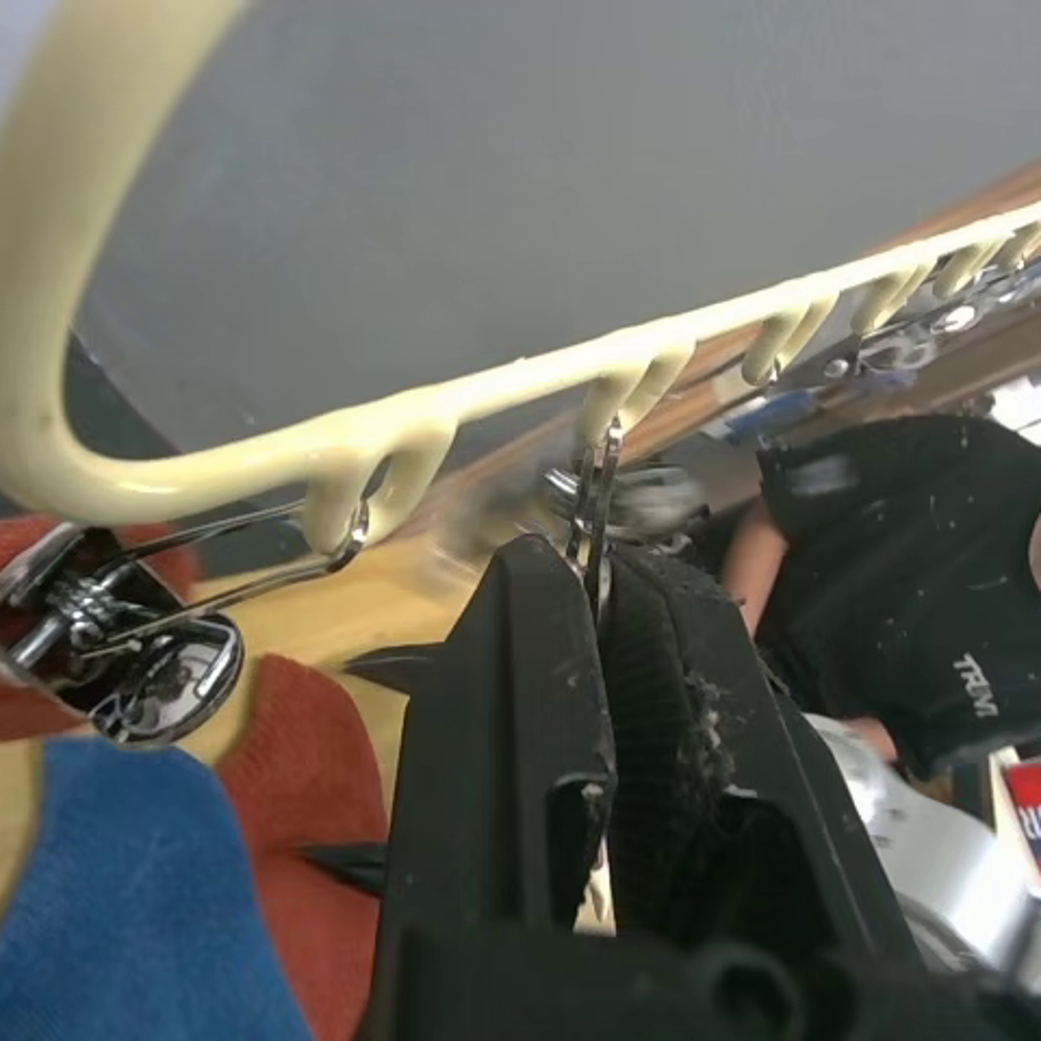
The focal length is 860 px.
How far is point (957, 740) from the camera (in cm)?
95.4
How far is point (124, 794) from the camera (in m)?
0.316
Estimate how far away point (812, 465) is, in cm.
96.4
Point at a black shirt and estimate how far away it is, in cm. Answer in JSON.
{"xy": [927, 588], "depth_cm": 93.5}
